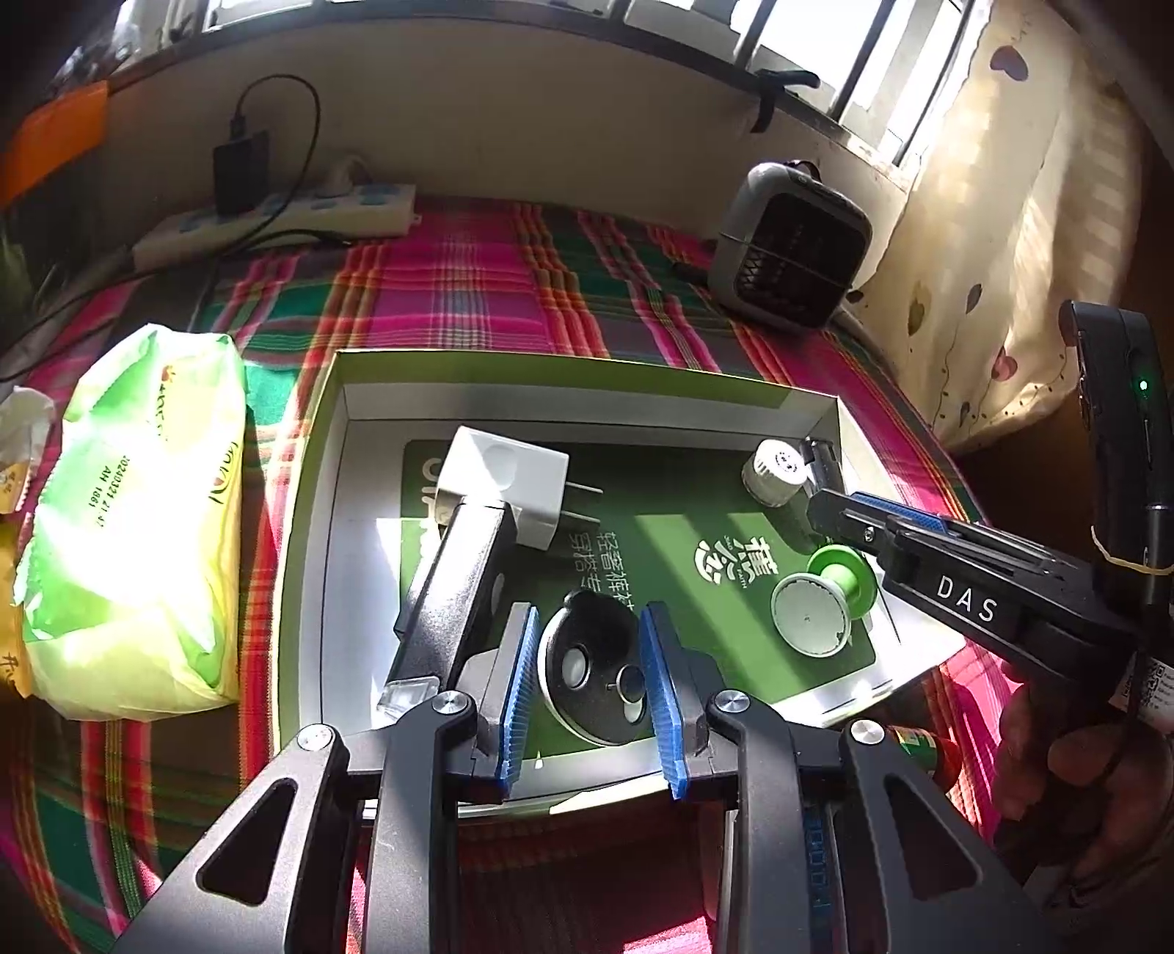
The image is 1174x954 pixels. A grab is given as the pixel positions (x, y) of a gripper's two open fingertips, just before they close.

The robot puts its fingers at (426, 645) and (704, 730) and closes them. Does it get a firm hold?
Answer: No

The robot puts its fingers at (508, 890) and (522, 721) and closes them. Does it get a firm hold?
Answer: Yes

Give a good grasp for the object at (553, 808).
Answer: [[534, 754], [550, 848]]

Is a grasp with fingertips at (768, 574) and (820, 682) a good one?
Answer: Yes

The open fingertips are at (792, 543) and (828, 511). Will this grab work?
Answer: No

